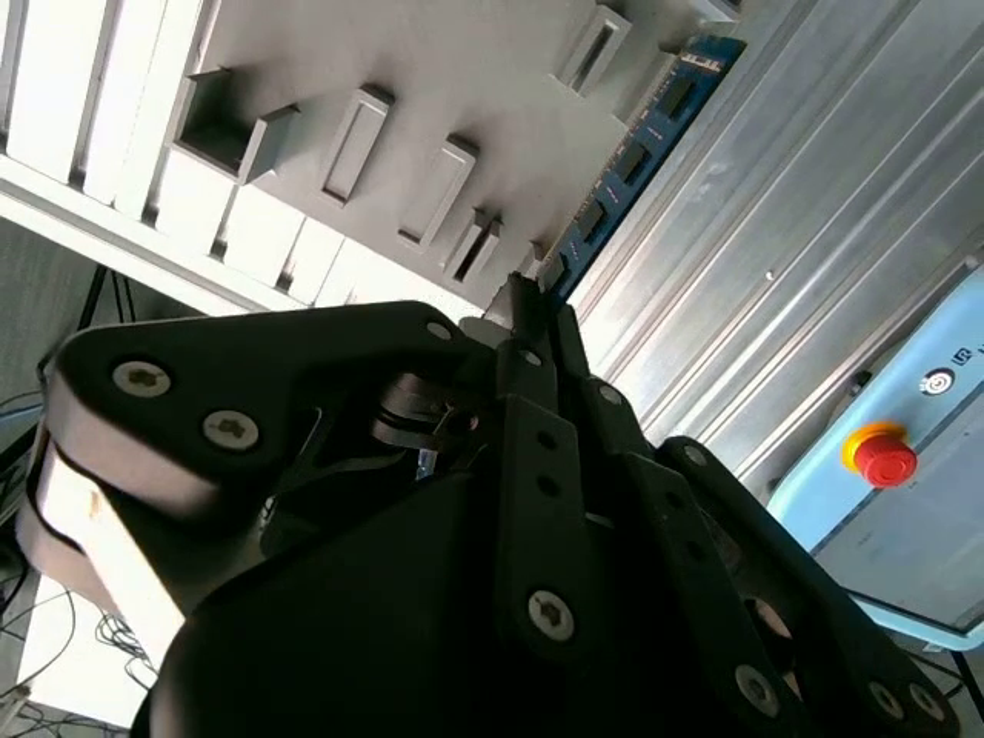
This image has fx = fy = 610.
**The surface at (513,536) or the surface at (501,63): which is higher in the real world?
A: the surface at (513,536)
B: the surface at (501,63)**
A

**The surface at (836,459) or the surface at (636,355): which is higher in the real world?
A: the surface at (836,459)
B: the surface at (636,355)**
A

